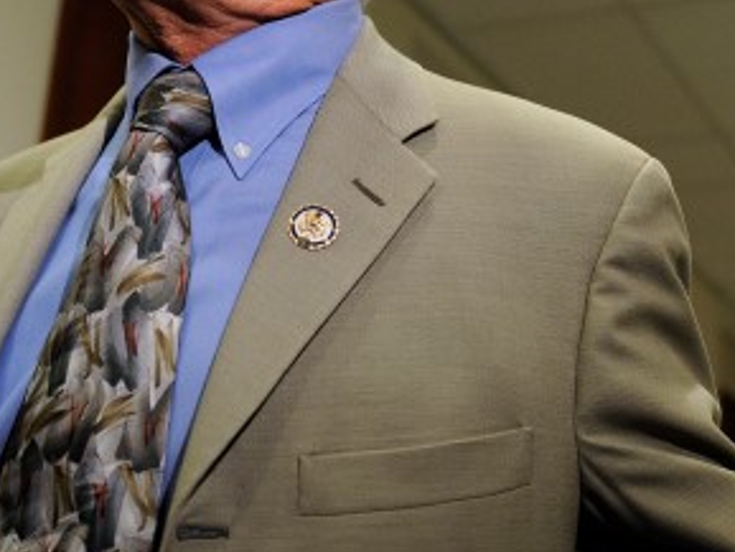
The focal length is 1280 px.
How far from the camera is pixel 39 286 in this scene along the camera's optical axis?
1.15 metres

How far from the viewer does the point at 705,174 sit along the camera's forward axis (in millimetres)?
5798

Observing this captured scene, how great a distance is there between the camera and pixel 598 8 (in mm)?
4299

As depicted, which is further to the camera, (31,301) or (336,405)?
(31,301)

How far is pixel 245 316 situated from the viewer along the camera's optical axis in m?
0.97

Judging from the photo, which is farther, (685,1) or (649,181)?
(685,1)

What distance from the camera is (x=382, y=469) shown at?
0.94m

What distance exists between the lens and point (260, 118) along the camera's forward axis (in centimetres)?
113

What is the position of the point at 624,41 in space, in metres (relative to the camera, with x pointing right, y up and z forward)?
(0.91, 0.83, 4.53)

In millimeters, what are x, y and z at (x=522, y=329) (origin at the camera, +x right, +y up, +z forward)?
(120, -41, 995)

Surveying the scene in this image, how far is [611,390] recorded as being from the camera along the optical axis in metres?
0.98

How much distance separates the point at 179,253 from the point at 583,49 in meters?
3.78

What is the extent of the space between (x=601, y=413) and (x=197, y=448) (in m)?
0.31

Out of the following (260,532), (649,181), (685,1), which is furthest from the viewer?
(685,1)

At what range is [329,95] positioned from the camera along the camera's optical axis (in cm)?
112

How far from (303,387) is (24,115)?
1953mm

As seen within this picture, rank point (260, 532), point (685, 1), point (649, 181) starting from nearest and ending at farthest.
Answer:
point (260, 532), point (649, 181), point (685, 1)

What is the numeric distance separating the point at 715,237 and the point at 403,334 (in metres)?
6.09

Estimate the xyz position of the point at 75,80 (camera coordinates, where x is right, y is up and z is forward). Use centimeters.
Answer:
(-66, 44, 288)

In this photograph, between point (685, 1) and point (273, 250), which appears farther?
point (685, 1)

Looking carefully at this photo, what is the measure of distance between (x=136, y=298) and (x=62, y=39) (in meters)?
1.98

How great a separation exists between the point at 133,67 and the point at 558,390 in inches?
21.8

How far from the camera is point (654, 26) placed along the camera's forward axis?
4396mm
